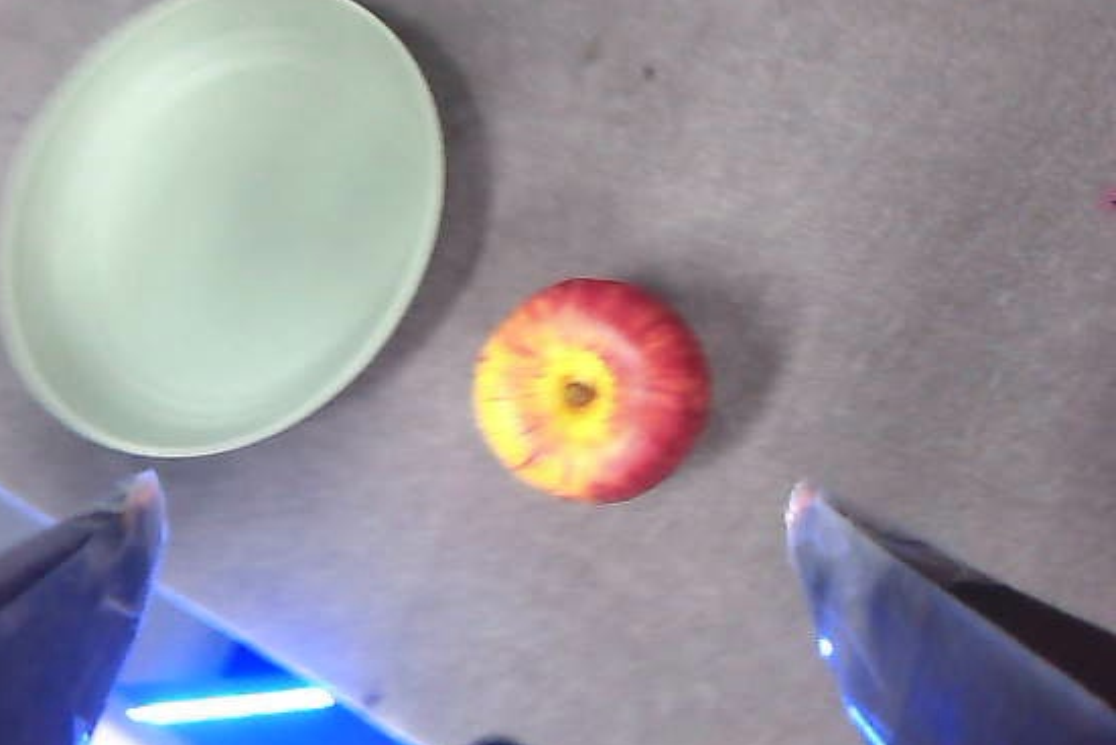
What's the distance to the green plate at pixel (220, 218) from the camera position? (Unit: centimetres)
The camera is 39.2cm from the green plate at pixel (220, 218).
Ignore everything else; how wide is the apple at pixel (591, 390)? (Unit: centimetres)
Maybe 6.6cm.
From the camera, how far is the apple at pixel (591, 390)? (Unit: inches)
10.4in, roughly.
